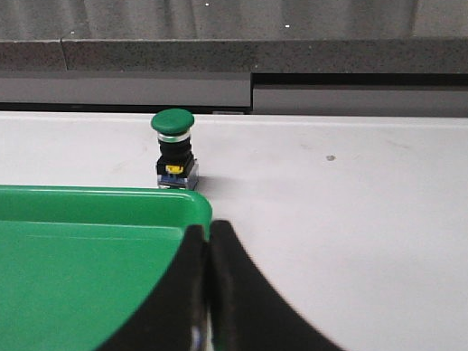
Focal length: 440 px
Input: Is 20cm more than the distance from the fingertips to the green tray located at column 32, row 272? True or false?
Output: false
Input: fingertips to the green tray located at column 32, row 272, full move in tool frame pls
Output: left 13.4cm, down 14.6cm and forward 18.4cm
